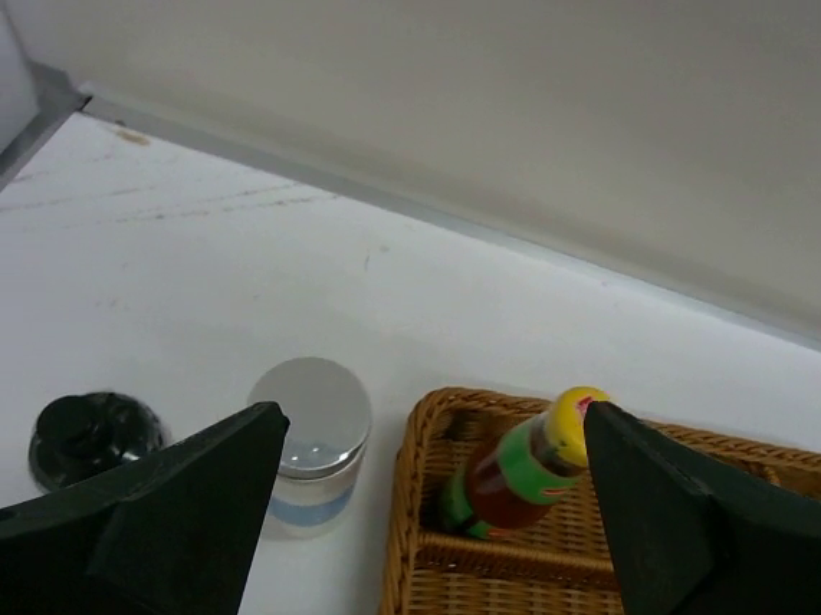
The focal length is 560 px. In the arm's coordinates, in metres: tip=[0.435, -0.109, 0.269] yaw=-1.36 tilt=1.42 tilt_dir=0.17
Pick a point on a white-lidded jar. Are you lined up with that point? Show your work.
White-lidded jar: pixel (324, 401)
Spot straight below the gripper: (340, 572)
Error right in the picture ≈ -0.027 m
Error up in the picture ≈ 0.053 m
Picture right, in the arm's axes = (cos(yaw), sin(yaw)) = (cos(-1.36), sin(-1.36)) = (0.209, -0.978)
Picture up, in the arm's axes = (-sin(yaw), cos(yaw)) = (0.978, 0.209)
Move = error right × picture right + error up × picture up = -0.027 × (0.209, -0.978) + 0.053 × (0.978, 0.209) = (0.046, 0.037) m
New position = tip + move = (0.435, -0.109) + (0.046, 0.037) = (0.481, -0.072) m
Distance to move = √(0.046² + 0.037²) = 0.059 m
Lined up (within 0.02 m)? 0.059 ≥ 0.02, so no
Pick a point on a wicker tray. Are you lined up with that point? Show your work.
Wicker tray: pixel (522, 611)
Spot straight below the gripper: (340, 572)
Error right in the picture ≈ 0.122 m
Error up in the picture ≈ -0.022 m
Picture right, in the arm's axes = (cos(yaw), sin(yaw)) = (cos(-1.36), sin(-1.36)) = (0.209, -0.978)
Picture up, in the arm's axes = (-sin(yaw), cos(yaw)) = (0.978, 0.209)
Move = error right × picture right + error up × picture up = 0.122 × (0.209, -0.978) + (-0.022) × (0.978, 0.209) = (0.004, -0.124) m
New position = tip + move = (0.435, -0.109) + (0.004, -0.124) = (0.439, -0.233) m
Distance to move = √(0.004² + (-0.124)²) = 0.124 m
Lined up (within 0.02 m)? 0.124 ≥ 0.02, so no
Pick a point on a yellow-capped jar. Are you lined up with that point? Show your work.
Yellow-capped jar: pixel (519, 474)
Spot straight below the gripper: (340, 572)
Error right in the picture ≈ 0.069 m
Error up in the picture ≈ 0.024 m
Picture right, in the arm's axes = (cos(yaw), sin(yaw)) = (cos(-1.36), sin(-1.36)) = (0.209, -0.978)
Picture up, in the arm's axes = (-sin(yaw), cos(yaw)) = (0.978, 0.209)
Move = error right × picture right + error up × picture up = 0.069 × (0.209, -0.978) + 0.024 × (0.978, 0.209) = (0.038, -0.062) m
New position = tip + move = (0.435, -0.109) + (0.038, -0.062) = (0.473, -0.171) m
Distance to move = √(0.038² + (-0.062)²) = 0.073 m
Lined up (within 0.02 m)? 0.073 ≥ 0.02, so no
